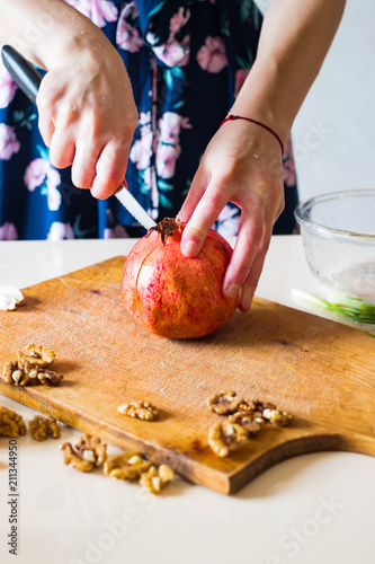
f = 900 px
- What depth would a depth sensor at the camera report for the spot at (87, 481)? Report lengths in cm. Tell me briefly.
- Somewhere near 59.4 centimetres.
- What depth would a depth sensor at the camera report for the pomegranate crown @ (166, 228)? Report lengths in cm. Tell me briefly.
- Somewhere near 73.3 centimetres.
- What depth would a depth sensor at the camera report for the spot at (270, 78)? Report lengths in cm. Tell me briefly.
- Somewhere near 82.2 centimetres.
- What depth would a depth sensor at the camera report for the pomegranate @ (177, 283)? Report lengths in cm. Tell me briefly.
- Somewhere near 71.7 centimetres.
